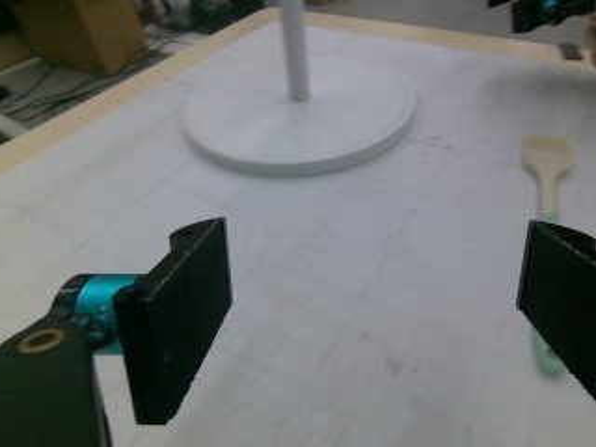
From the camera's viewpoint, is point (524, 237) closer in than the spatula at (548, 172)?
Yes.
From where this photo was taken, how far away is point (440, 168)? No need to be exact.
It's roughly 295 millimetres from the lens.
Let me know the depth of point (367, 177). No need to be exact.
297 millimetres.
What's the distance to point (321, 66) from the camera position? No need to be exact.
About 417 millimetres from the camera.
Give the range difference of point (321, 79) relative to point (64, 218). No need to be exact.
Estimated 96 millimetres.
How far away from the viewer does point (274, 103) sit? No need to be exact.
367 millimetres or so.
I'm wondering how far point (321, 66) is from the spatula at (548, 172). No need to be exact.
About 245 millimetres.
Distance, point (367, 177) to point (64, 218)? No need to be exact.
It comes to 218 millimetres.
